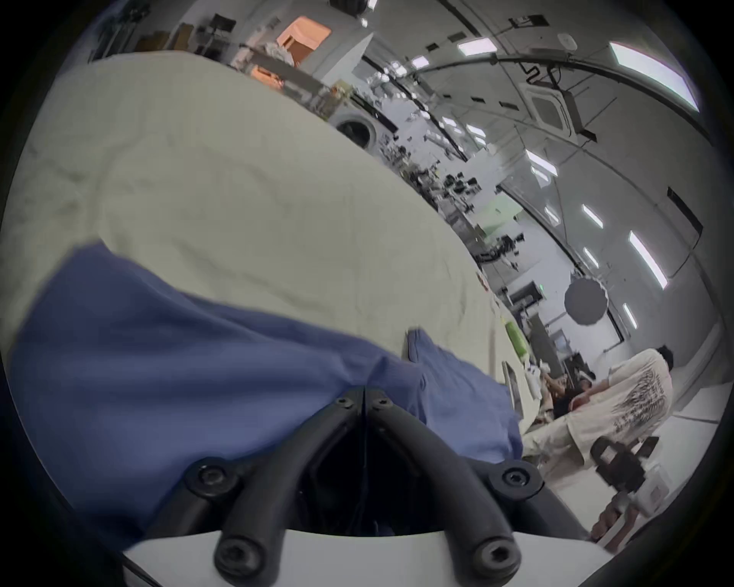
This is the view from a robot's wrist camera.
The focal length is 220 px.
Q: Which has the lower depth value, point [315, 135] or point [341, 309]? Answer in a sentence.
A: Of the two, point [315, 135] and point [341, 309], the one nearest the camera is point [341, 309].
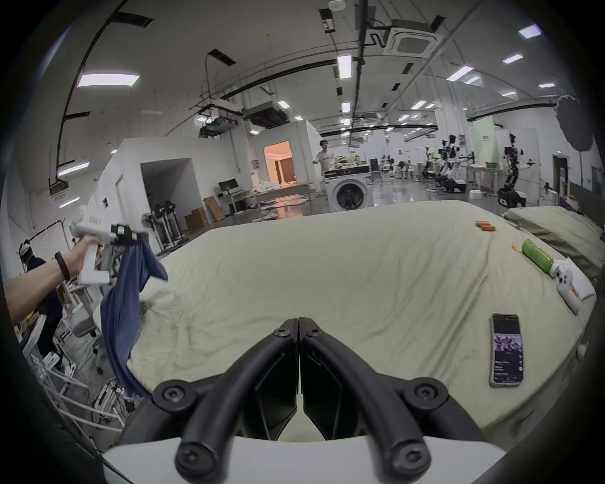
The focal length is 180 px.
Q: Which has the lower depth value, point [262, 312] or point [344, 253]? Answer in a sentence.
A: Of the two, point [262, 312] and point [344, 253], the one nearest the camera is point [262, 312].
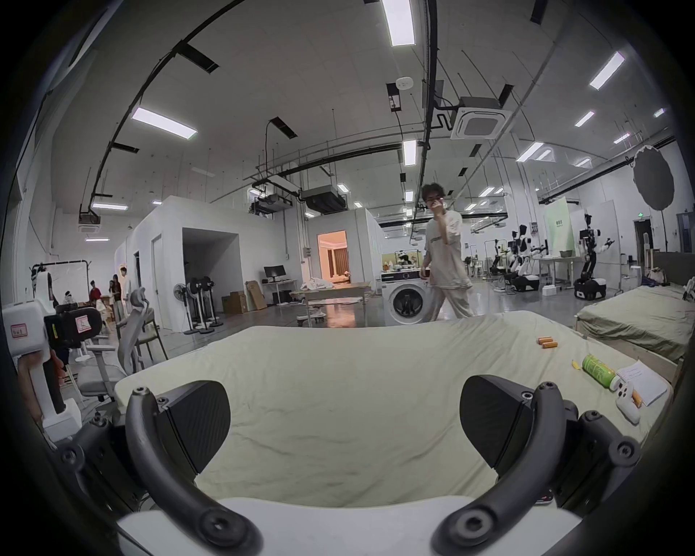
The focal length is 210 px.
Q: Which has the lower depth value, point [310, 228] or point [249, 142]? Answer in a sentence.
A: Of the two, point [310, 228] and point [249, 142], the one nearest the camera is point [249, 142].
